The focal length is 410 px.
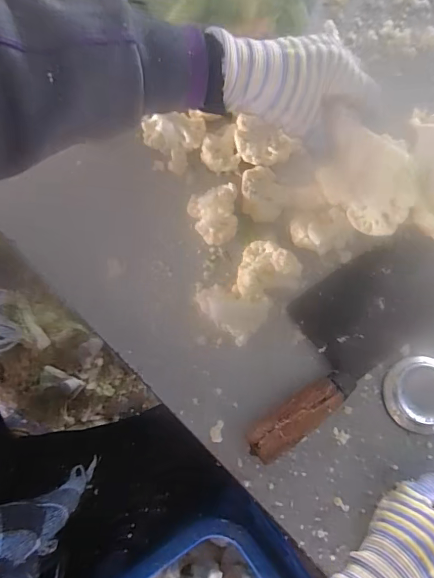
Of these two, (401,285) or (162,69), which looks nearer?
(162,69)

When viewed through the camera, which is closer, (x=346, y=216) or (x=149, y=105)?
(x=149, y=105)

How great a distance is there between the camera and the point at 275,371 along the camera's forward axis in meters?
0.343

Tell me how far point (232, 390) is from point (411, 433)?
0.501 ft

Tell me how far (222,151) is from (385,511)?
12.77 inches

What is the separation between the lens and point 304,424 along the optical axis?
30.7 centimetres

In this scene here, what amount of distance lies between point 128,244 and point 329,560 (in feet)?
1.036

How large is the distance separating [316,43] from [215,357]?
25.4 centimetres

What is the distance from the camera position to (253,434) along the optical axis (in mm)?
311

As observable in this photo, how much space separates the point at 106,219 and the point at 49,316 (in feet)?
0.899

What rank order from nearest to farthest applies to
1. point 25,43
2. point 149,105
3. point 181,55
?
point 25,43 → point 181,55 → point 149,105

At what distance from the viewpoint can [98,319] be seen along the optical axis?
35.7cm

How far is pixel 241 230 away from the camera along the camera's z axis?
376mm

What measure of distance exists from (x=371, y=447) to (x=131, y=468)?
9.39 inches

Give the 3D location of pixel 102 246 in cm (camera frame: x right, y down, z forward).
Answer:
(-10.8, -4.0, 38.5)

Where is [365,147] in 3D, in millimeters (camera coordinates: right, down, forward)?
(120, -113, 328)

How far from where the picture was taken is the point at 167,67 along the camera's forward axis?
0.904ft

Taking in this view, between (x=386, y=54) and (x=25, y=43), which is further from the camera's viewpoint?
(x=386, y=54)

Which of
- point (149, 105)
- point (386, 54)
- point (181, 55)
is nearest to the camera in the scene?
point (181, 55)

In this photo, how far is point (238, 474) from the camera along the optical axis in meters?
0.329

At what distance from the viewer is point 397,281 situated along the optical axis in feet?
1.174

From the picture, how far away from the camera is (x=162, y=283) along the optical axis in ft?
1.216

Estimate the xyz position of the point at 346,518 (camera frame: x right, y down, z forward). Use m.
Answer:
(0.104, 0.185, 0.318)
